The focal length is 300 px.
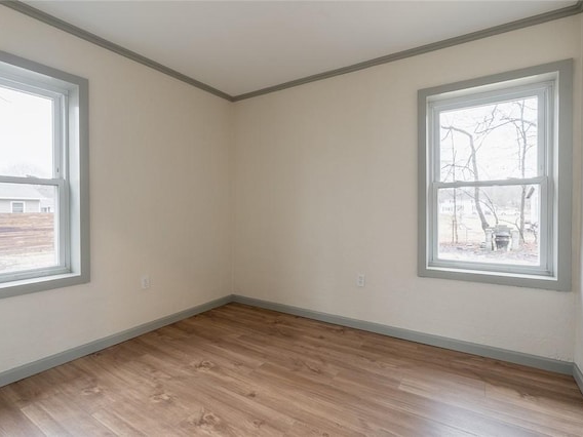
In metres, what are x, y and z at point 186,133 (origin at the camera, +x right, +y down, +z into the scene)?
(-1.18, -0.94, 3.34)

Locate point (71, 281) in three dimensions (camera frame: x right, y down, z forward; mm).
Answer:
(-1768, 507, 2359)

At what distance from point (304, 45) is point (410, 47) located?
3.09ft

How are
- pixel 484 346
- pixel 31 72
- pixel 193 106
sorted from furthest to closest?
pixel 193 106
pixel 484 346
pixel 31 72

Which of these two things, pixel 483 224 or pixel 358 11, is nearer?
pixel 358 11

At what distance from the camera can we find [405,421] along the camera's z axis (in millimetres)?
1775

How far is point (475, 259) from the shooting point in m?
2.75

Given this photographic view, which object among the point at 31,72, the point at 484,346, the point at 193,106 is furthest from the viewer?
the point at 193,106

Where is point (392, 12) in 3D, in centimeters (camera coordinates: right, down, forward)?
(74, -152, 229)

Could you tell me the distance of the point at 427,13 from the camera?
2.32 m

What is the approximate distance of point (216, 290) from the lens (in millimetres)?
3770

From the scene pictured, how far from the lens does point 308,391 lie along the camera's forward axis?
2.03 m

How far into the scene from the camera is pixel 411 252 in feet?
9.42

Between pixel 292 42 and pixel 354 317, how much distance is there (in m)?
2.67

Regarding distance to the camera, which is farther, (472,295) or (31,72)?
(472,295)

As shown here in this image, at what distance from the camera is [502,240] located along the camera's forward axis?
2.67 metres

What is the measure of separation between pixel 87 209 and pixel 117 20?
1512 millimetres

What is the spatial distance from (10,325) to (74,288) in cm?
44

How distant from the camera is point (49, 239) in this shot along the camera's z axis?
2.40 metres

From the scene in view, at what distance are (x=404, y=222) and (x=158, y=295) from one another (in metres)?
2.55

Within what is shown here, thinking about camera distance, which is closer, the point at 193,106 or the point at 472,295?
the point at 472,295

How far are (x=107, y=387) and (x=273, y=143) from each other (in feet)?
9.29

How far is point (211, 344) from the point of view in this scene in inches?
107
